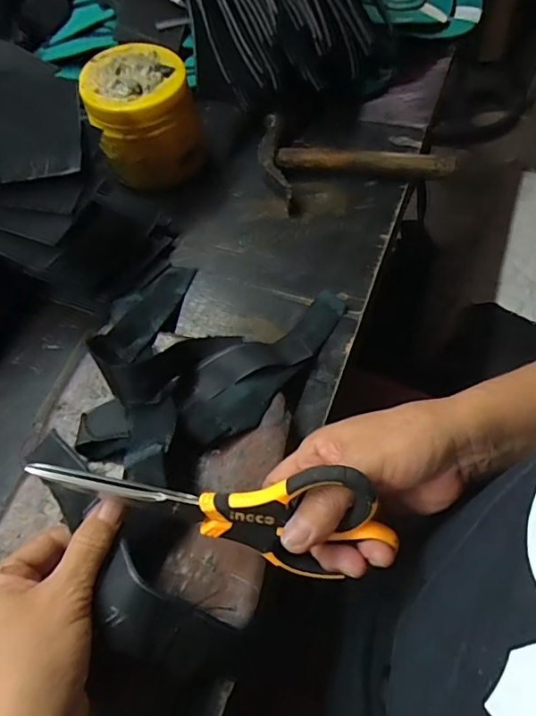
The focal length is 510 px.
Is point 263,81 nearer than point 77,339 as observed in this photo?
No

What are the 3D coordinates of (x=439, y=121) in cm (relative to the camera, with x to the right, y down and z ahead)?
(54.2, -74.6, 158.9)

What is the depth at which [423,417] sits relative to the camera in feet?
0.907

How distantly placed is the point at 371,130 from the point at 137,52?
24.2cm

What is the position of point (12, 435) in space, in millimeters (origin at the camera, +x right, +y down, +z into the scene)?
(-190, 58, 378)

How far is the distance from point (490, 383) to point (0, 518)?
0.321m

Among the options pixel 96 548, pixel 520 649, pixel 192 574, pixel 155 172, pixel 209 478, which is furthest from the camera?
pixel 155 172

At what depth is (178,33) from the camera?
564 millimetres

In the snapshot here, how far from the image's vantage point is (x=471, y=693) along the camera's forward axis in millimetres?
207

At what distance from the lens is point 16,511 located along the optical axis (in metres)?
0.330

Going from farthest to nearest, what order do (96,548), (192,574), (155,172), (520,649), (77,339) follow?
(155,172) → (77,339) → (192,574) → (96,548) → (520,649)

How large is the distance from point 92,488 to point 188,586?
0.083 metres

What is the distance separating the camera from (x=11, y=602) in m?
0.239

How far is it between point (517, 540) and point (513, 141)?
5.546ft

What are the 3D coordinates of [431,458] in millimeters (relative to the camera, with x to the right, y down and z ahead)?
(88, 53, 270)

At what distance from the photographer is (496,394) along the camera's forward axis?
0.290 meters

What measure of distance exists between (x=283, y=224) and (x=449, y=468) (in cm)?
28.2

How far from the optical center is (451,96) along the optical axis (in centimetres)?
156.4

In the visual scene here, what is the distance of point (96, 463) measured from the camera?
346 mm

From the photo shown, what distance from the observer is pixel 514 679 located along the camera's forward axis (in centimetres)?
19.3

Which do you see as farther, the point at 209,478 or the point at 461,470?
the point at 209,478

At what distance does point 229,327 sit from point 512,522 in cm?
25.7

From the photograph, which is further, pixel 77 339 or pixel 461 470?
pixel 77 339
